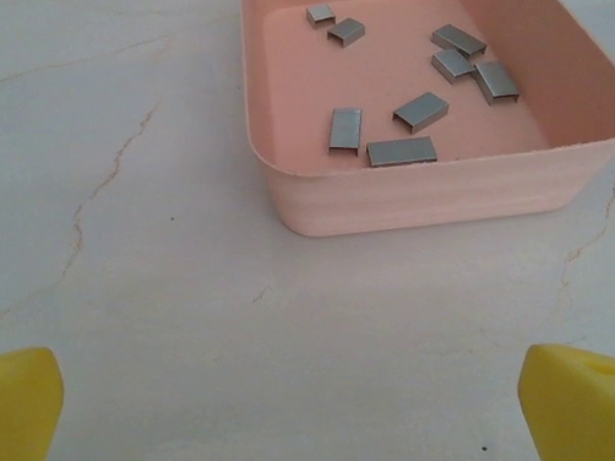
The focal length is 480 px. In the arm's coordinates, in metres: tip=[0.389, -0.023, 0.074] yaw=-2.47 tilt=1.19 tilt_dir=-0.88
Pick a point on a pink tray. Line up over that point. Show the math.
Pink tray: pixel (428, 205)
Spot straight below the gripper: (302, 453)
Offset right in the image ≈ 0.049 m
Offset up in the image ≈ 0.076 m
Image right, in the arm's axes = (cos(yaw), sin(yaw)) = (cos(-2.47), sin(-2.47)) = (-0.783, -0.622)
Image up, in the arm's axes = (-sin(yaw), cos(yaw)) = (0.622, -0.783)
Move = offset right * image right + offset up * image up = 0.049 * (-0.783, -0.622) + 0.076 * (0.622, -0.783) = (0.009, -0.090) m
Goal = tip + move = (0.389, -0.023) + (0.009, -0.090) = (0.398, -0.113) m
Length of the move = sqrt(0.009^2 + (-0.090)^2) = 0.090 m
Lined up to begin with (within 0.02 m)? 0.090 >= 0.02, so no
